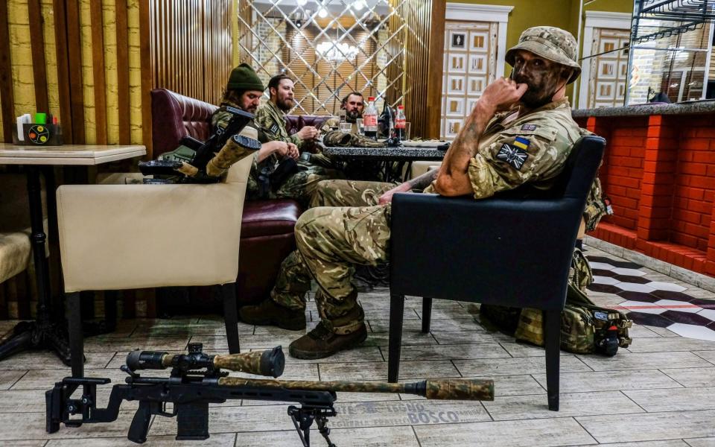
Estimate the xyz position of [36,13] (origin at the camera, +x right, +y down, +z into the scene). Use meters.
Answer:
(-1.22, -0.80, 1.98)

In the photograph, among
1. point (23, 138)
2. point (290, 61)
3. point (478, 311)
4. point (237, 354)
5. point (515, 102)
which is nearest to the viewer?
point (237, 354)

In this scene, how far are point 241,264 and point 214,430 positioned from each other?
865mm

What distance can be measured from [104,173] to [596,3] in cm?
644

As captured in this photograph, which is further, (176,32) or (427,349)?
(176,32)

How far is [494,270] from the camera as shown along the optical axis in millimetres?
1461

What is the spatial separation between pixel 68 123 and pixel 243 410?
1.38 m

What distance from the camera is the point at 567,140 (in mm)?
1413

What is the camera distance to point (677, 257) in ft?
9.96

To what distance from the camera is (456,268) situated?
1.48m

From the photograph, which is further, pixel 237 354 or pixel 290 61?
pixel 290 61

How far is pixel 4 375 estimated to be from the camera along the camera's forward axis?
5.34 feet

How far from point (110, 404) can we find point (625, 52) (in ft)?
23.9

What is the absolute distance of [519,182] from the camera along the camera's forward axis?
1.38m

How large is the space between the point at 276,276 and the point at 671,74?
15.7 ft

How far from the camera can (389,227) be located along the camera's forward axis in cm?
163

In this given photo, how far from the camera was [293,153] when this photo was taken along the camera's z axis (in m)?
2.65

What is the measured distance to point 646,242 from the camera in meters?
3.33

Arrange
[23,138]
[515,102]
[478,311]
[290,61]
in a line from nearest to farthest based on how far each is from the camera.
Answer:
[515,102] < [23,138] < [478,311] < [290,61]

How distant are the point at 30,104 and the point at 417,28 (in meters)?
3.51

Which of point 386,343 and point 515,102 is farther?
point 386,343

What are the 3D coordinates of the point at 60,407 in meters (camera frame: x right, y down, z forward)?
(-0.71, 0.44, 1.25)

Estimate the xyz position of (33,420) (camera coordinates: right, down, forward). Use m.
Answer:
(-0.86, 0.52, 1.38)
